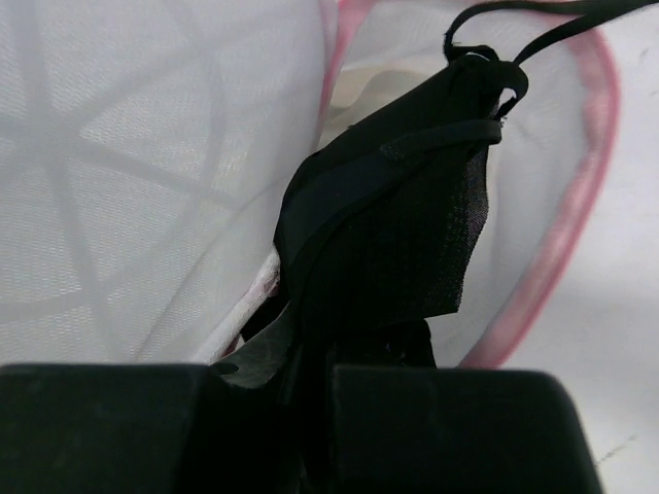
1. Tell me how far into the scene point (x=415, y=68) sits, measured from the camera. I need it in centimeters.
28.3
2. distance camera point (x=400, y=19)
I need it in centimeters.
28.1
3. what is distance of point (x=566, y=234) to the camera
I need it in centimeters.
29.9
